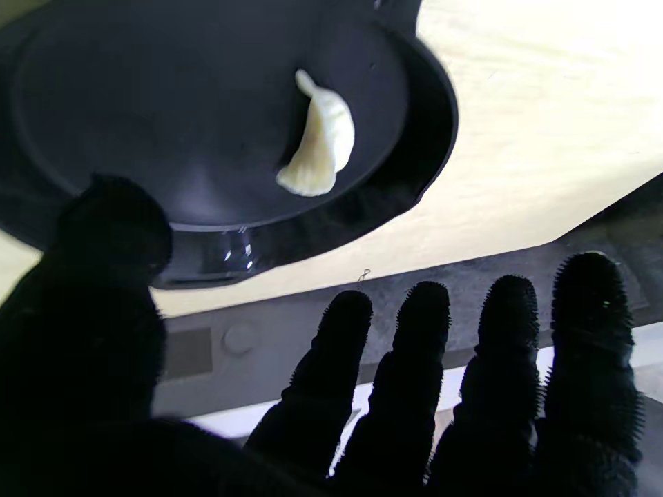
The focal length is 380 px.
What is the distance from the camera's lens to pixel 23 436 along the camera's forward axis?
0.05 metres

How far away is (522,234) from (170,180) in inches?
18.99

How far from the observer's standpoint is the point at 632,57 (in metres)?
0.23

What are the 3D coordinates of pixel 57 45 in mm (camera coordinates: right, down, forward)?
(-99, -73, 138)

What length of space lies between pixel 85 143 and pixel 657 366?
2.319 feet

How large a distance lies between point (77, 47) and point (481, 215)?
38.3 centimetres

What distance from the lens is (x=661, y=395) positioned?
1.698 feet

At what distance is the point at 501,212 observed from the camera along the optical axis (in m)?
0.43

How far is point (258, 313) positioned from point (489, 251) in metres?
0.36

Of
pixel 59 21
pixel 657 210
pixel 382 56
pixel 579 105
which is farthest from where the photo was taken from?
pixel 657 210

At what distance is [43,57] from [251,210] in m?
0.15

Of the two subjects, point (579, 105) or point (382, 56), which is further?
point (579, 105)

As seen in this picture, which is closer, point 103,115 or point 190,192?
point 103,115

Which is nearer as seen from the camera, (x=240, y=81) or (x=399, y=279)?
(x=240, y=81)

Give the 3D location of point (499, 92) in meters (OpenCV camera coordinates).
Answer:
(0.103, -0.096, 0.229)

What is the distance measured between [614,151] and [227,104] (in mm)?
367

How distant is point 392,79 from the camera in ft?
0.64

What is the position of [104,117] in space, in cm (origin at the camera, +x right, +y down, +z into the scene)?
(-10.2, -5.9, 17.1)

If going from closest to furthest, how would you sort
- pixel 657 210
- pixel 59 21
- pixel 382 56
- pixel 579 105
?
pixel 59 21 < pixel 382 56 < pixel 579 105 < pixel 657 210

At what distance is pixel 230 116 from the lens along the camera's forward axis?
7.53 inches

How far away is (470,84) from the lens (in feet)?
0.71

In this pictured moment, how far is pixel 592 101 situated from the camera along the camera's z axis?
0.869ft

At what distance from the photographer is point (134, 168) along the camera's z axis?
0.20 meters
